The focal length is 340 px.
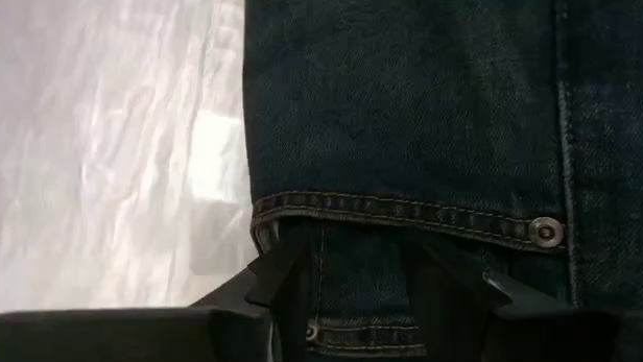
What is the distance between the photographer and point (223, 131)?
177mm

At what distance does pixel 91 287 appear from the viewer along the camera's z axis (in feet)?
0.536

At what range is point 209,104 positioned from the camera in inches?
6.93

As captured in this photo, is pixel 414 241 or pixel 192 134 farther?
pixel 192 134

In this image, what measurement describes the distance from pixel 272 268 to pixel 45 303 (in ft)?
0.502

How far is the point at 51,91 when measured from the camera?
16.3cm

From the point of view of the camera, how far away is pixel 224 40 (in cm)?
17.8

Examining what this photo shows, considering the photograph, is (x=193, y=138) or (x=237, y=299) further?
(x=193, y=138)

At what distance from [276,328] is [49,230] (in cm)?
15.8

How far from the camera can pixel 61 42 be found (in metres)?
0.165

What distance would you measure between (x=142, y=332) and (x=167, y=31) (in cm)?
17.6

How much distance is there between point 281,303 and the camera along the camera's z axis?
2.52 inches

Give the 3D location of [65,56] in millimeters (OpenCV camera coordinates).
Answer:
(-125, -60, 165)

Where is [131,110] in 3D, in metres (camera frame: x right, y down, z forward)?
(-0.095, -0.035, 0.169)

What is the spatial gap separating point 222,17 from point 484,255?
0.168 meters

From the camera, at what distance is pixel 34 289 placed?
15.9 centimetres

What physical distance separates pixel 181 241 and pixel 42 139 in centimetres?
8.1

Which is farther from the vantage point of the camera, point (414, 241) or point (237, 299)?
point (414, 241)

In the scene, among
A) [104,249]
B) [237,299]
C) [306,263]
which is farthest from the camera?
[104,249]

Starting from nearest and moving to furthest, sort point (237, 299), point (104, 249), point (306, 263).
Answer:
1. point (237, 299)
2. point (306, 263)
3. point (104, 249)

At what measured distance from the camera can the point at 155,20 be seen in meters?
0.172

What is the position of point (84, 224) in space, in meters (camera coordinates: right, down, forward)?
(-0.115, 0.021, 0.164)

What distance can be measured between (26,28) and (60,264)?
11.4cm
